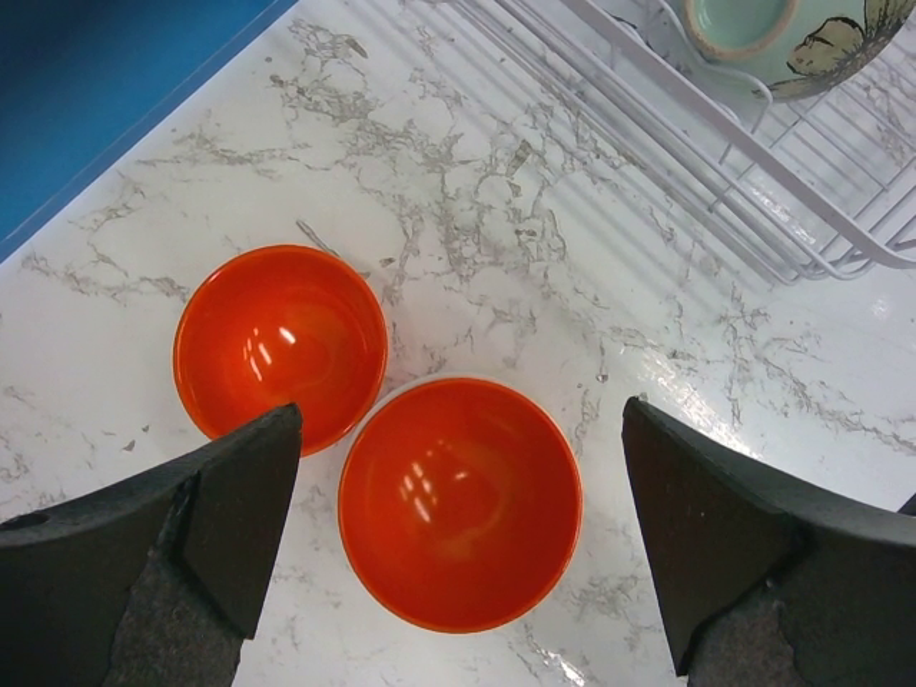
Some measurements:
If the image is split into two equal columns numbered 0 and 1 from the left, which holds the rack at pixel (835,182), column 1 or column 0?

Column 1

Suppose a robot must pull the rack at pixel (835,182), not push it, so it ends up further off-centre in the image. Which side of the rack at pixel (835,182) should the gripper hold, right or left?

Right

